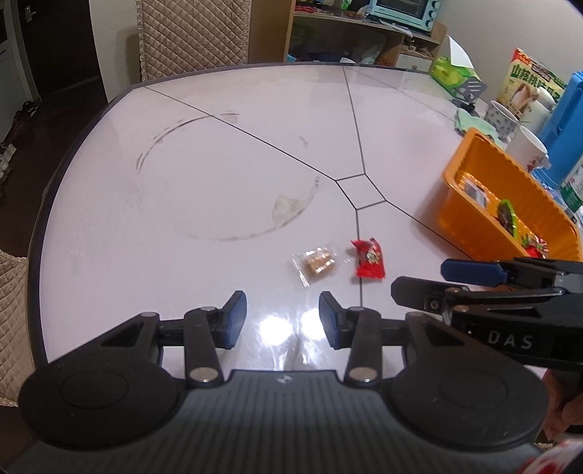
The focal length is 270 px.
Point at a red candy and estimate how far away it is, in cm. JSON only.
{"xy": [371, 267], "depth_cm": 22.7}
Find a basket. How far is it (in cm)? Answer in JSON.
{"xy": [476, 232], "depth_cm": 24.3}
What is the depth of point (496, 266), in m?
0.141
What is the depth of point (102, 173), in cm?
27.3
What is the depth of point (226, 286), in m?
0.218
